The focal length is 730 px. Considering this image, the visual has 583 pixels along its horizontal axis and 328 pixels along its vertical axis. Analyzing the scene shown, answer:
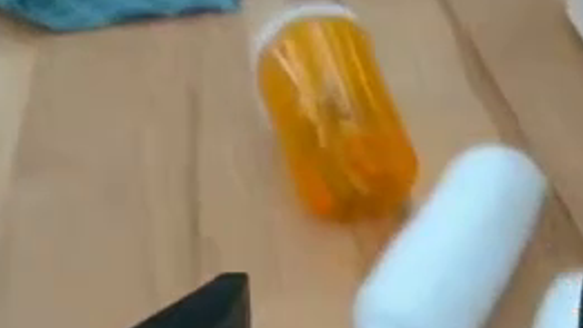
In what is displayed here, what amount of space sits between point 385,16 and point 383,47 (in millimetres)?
25

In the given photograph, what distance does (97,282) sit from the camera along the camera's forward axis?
22.8 centimetres

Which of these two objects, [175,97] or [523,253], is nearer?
[523,253]

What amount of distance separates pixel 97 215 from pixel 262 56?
0.078m

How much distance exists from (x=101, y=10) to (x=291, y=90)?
149mm

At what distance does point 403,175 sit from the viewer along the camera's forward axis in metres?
0.222

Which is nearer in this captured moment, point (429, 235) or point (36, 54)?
point (429, 235)

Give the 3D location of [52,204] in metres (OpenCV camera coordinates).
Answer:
(-0.083, 0.014, 0.257)

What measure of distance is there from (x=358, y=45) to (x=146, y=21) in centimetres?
13.5

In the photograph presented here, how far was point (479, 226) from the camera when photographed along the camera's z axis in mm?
195

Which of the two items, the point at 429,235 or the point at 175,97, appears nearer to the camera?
the point at 429,235

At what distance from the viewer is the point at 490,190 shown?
203 mm

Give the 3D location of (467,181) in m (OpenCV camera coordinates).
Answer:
(0.051, 0.005, 0.205)

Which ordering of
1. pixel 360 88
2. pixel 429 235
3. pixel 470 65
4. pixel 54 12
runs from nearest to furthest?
pixel 429 235
pixel 360 88
pixel 470 65
pixel 54 12

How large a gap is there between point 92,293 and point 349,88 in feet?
0.335

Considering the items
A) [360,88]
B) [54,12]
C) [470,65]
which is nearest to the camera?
[360,88]

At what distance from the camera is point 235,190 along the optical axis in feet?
0.827

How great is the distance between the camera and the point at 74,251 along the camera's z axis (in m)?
0.239

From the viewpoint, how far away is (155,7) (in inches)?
13.43

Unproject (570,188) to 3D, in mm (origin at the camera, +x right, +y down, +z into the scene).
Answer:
(93, 8, 234)

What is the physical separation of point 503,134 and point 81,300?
0.505ft

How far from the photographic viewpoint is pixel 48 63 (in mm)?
324

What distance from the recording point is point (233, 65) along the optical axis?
1.011 feet
